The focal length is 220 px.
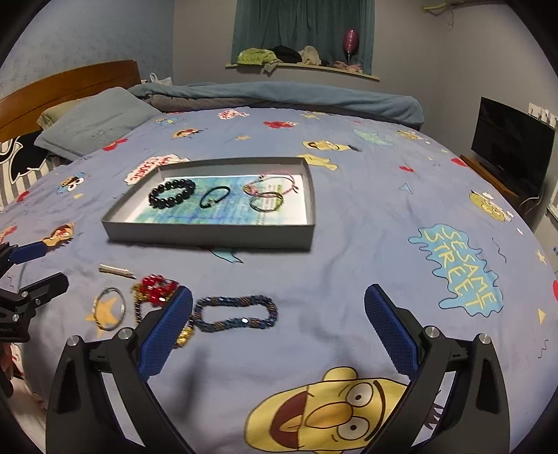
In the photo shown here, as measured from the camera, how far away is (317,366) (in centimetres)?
13.1

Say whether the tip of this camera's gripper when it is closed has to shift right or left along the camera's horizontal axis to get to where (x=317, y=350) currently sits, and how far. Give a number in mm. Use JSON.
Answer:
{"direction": "right", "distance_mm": 30}

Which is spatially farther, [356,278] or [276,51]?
[276,51]

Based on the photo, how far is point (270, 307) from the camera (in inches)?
6.86

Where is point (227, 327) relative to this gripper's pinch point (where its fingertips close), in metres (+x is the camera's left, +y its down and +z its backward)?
(0.041, 0.043, -0.029)

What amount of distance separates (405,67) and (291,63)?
1.236 metres

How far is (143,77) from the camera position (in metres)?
1.316

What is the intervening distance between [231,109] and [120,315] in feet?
3.563

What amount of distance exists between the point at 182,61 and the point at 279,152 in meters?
2.338

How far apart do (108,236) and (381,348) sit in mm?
356

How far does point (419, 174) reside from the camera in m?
0.414

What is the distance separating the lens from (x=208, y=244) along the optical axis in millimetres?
236

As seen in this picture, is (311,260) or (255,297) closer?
(255,297)

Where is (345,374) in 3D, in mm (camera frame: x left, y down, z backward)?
(-50, 105, -122)

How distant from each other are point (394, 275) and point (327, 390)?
14.0 centimetres

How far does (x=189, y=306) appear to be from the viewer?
105 mm

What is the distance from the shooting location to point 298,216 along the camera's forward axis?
0.281 meters

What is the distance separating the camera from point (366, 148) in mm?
539

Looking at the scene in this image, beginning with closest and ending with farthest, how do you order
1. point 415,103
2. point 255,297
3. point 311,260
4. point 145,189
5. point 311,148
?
point 255,297 → point 311,260 → point 145,189 → point 311,148 → point 415,103

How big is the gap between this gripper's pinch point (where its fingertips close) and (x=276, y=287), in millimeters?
66

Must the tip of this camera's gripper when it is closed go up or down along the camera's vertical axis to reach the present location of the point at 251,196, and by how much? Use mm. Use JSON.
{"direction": "up", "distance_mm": 86}

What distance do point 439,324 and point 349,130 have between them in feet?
2.355

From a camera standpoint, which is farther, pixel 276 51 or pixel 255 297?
pixel 276 51

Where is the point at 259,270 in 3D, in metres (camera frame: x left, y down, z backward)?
(0.016, 0.042, -0.210)

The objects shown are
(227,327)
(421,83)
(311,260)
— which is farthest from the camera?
(421,83)

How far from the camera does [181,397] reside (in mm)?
110

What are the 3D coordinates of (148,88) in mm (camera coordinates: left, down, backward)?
(842, -924, -1002)
